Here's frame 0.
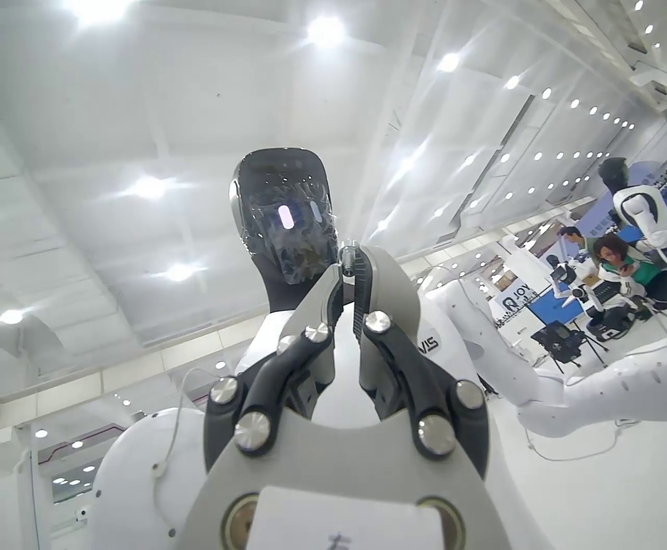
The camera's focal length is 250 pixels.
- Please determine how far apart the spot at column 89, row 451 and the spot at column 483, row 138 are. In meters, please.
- 9.66 metres
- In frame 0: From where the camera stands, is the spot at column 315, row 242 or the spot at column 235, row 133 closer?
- the spot at column 315, row 242
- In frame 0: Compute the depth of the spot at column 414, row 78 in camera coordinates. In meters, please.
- 3.67 metres
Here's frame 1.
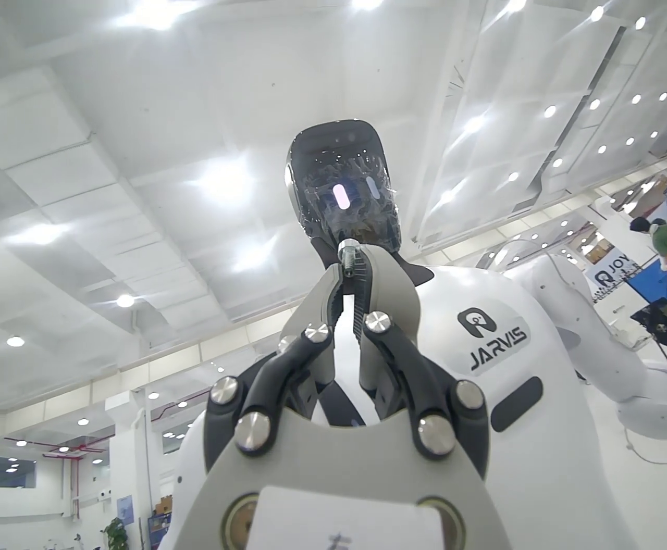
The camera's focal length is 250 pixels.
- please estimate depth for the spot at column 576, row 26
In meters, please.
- 3.25 metres
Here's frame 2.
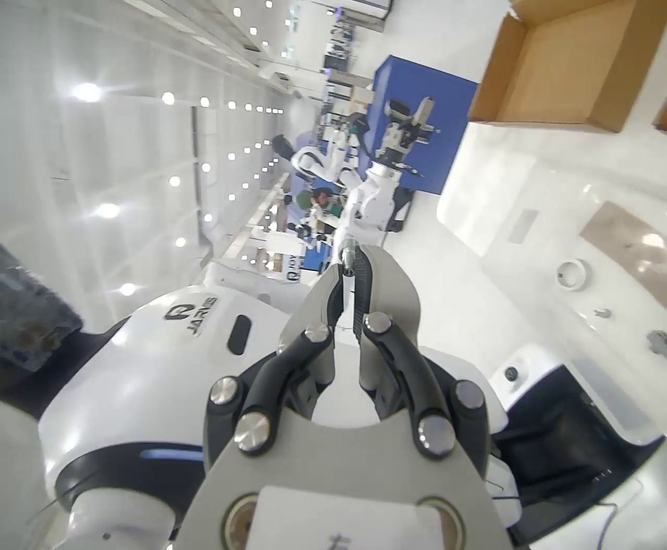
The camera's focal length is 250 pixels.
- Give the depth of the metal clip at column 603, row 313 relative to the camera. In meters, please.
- 0.32 metres
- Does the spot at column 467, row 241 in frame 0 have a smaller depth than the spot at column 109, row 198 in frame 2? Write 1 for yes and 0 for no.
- 0
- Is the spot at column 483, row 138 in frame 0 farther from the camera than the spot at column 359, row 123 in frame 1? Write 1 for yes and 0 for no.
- 1
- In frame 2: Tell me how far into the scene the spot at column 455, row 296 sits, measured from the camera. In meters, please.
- 1.76 metres
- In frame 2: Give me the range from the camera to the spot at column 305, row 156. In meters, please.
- 2.22 metres
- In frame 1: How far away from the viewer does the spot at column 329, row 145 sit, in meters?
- 0.35 metres
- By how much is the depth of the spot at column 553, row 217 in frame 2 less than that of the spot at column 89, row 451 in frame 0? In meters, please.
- 3.59 metres
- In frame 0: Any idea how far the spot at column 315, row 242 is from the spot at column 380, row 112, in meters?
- 4.29 metres
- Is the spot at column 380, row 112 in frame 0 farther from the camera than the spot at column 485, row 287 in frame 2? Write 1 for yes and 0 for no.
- 1
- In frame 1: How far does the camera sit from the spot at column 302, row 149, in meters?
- 0.34 metres
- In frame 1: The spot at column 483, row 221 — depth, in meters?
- 6.07 metres
